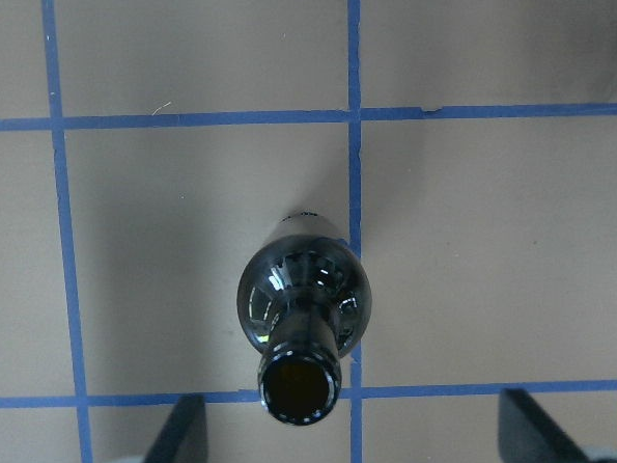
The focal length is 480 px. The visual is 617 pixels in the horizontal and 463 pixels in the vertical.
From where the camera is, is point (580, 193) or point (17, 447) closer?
point (580, 193)

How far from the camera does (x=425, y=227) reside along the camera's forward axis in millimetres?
400

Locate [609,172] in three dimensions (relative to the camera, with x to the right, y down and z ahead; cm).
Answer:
(25.0, -4.9, 39.3)

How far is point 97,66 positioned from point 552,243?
0.400m

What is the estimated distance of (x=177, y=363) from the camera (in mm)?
420

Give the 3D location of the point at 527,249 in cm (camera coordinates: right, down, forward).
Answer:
(18.5, 1.5, 40.3)

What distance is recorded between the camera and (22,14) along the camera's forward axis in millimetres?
375

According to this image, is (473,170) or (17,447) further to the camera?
(17,447)

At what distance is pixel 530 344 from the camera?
41.6cm

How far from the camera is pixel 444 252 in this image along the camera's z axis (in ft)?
1.324

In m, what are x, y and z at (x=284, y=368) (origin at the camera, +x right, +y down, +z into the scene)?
(-0.008, 0.046, 0.161)

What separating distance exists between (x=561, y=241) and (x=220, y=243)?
288 mm

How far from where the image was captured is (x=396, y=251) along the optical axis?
404mm

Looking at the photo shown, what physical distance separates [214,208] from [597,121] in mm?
324

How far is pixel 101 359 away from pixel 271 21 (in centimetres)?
31.8

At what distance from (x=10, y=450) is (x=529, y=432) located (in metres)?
0.470

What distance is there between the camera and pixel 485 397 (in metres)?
0.424

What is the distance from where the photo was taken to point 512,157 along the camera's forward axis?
39.1cm

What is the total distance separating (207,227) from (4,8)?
233 mm

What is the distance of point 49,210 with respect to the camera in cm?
39.9

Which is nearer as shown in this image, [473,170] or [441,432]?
[473,170]
